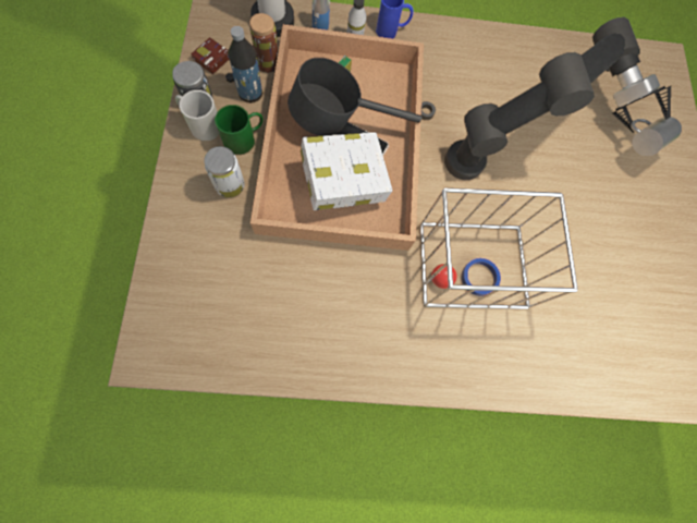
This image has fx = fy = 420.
(1) Range to the jar @ <265, 41>? Roughly is fine.
Solution: Somewhere near 43 inches.
(2) Range to the mug @ <655, 135>? Roughly is fine.
Solution: Somewhere near 42 inches.
(3) Range to the bottle @ <356, 17>? Roughly is fine.
Solution: Somewhere near 45 inches.
(4) Range to pixel <396, 145>? Roughly is fine.
Solution: Somewhere near 46 inches.
(5) Range to pixel <464, 90>? Roughly is fine.
Solution: Somewhere near 49 inches.
(6) Range to pixel <412, 263>? Roughly is fine.
Solution: Somewhere near 43 inches.
